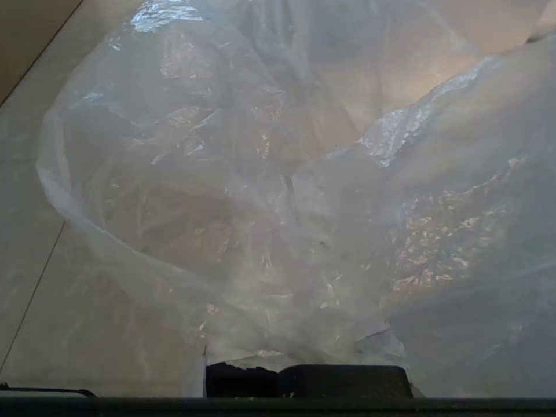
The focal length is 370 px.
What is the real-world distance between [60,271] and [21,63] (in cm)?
96.0

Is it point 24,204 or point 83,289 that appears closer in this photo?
point 83,289

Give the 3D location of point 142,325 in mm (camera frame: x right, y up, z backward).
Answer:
(-264, -228, -710)

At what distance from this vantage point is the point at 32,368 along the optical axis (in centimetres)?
65.2

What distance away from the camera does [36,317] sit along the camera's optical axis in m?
0.716

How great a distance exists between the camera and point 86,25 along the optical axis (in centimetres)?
159.3

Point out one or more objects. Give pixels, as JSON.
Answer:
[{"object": "trash bag", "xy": [286, 191]}]

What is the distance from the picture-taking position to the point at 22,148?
1045 millimetres

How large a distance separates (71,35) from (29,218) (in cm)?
103.1

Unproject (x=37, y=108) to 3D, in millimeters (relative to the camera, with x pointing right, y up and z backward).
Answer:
(-782, 327, -1165)

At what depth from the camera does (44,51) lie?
1.438 metres

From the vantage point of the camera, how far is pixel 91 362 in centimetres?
66.1

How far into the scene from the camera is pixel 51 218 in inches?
33.72

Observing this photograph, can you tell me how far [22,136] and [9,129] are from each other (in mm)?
65

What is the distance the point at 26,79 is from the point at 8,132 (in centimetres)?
32.6

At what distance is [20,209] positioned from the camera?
2.927ft
